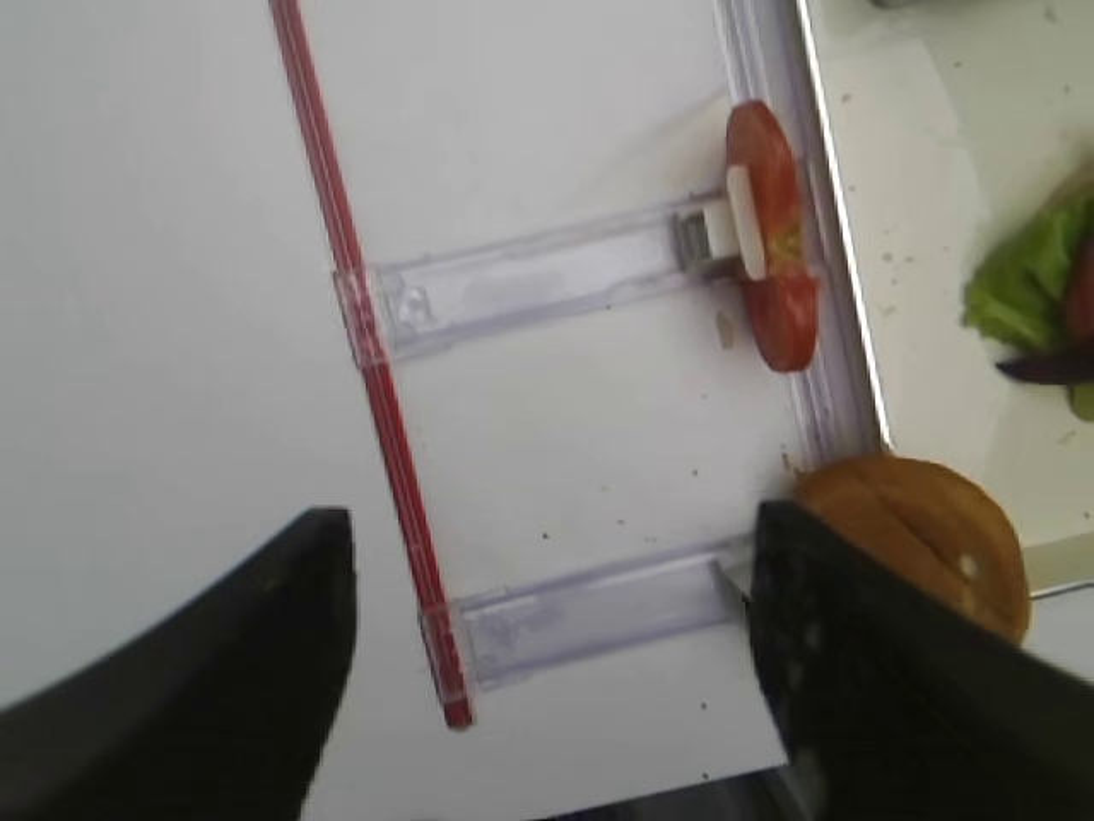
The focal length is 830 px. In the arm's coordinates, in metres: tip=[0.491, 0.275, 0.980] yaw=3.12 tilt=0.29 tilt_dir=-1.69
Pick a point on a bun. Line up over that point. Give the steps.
Bun: pixel (910, 512)
Going straight down, the gripper lands at: (530, 396)
Gap right in the picture ≈ 0.128 m
Gap up in the picture ≈ -0.034 m
Picture right, in the arm's axes = (cos(yaw), sin(yaw)) = (cos(3.12), sin(3.12)) = (-1.000, 0.022)
Picture up, in the arm's axes = (-sin(yaw), cos(yaw)) = (-0.022, -1.000)
Move = gap right × picture right + gap up × picture up = 0.128 × (-1.000, 0.022) + (-0.034) × (-0.022, -1.000) = (-0.127, 0.037) m
Target = tip + move = (0.491, 0.275) + (-0.127, 0.037) = (0.364, 0.312) m
Length of the move = √((-0.127)² + 0.037²) = 0.132 m
Lined up already (within 0.02 m)? 0.132 ≥ 0.02, so no
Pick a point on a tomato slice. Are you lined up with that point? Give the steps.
Tomato slice: pixel (780, 300)
Going straight down, the gripper lands at: (530, 396)
Gap right in the picture ≈ 0.082 m
Gap up in the picture ≈ 0.038 m
Picture right, in the arm's axes = (cos(yaw), sin(yaw)) = (cos(3.12), sin(3.12)) = (-1.000, 0.022)
Picture up, in the arm's axes = (-sin(yaw), cos(yaw)) = (-0.022, -1.000)
Move = gap right × picture right + gap up × picture up = 0.082 × (-1.000, 0.022) + 0.038 × (-0.022, -1.000) = (-0.083, -0.036) m
Target = tip + move = (0.491, 0.275) + (-0.083, -0.036) = (0.408, 0.239) m
Length of the move = √((-0.083)² + (-0.036)²) = 0.090 m
Lined up (within 0.02 m)? 0.090 ≥ 0.02, so no
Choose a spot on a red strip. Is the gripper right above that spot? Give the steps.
Red strip: pixel (351, 281)
Going straight down, the gripper lands at: (530, 396)
Gap right in the picture ≈ -0.070 m
Gap up in the picture ≈ 0.045 m
Picture right, in the arm's axes = (cos(yaw), sin(yaw)) = (cos(3.12), sin(3.12)) = (-1.000, 0.022)
Picture up, in the arm's axes = (-sin(yaw), cos(yaw)) = (-0.022, -1.000)
Move = gap right × picture right + gap up × picture up = -0.070 × (-1.000, 0.022) + 0.045 × (-0.022, -1.000) = (0.069, -0.047) m
Target = tip + move = (0.491, 0.275) + (0.069, -0.047) = (0.560, 0.228) m
Length of the move = √(0.069² + (-0.047)²) = 0.083 m
Lined up (within 0.02 m)? 0.083 ≥ 0.02, so no
